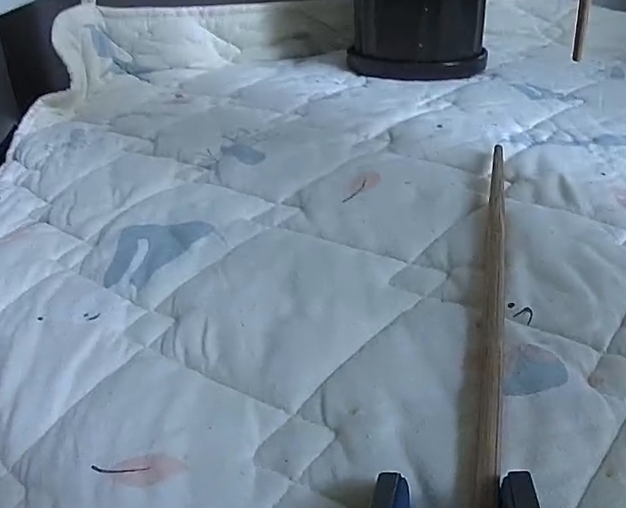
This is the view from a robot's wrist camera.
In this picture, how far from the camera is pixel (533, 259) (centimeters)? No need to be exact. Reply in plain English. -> Pixel (533, 259) appears at a camera distance of 20 cm.
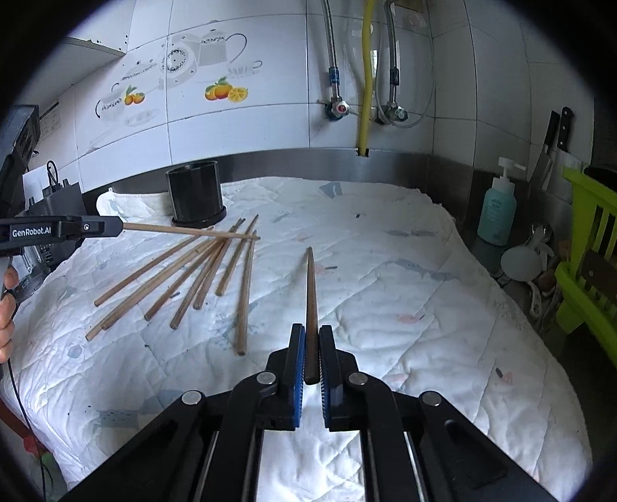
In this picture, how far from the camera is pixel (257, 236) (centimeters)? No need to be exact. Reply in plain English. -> Pixel (257, 236) appears at a camera distance of 36 cm.
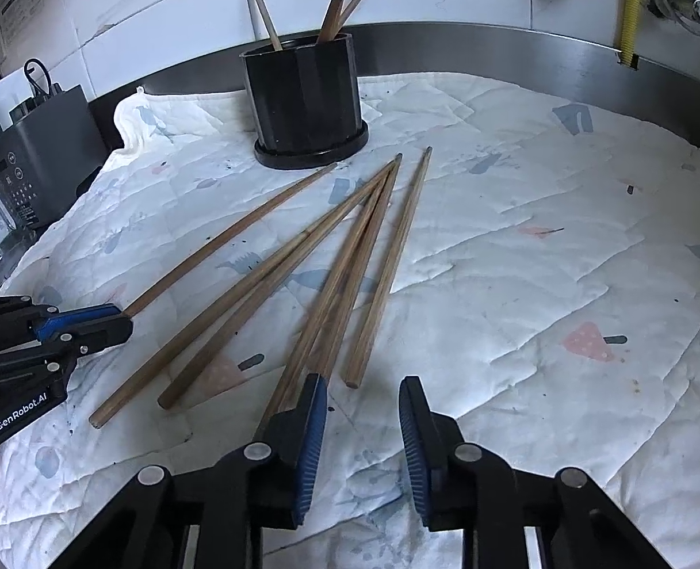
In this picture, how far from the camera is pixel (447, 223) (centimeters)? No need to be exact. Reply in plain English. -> Pixel (447, 223) appears at a camera distance of 22 cm.
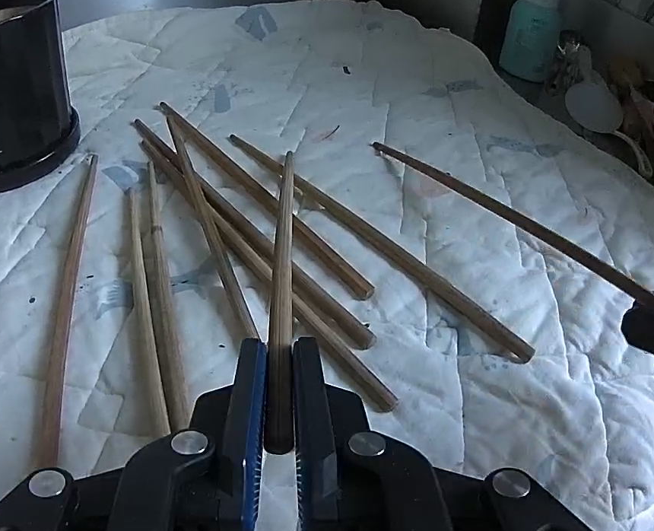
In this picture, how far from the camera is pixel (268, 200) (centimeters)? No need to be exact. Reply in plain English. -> Pixel (268, 200) appears at a camera distance of 27 cm.
